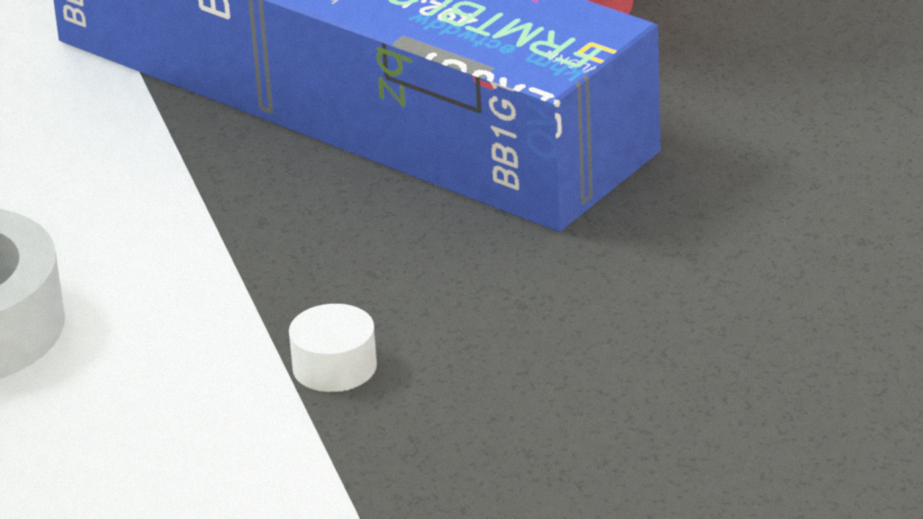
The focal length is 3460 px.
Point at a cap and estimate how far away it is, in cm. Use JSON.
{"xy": [332, 347], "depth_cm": 81.3}
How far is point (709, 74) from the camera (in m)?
0.93
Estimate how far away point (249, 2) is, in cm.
89.8
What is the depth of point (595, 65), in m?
0.86
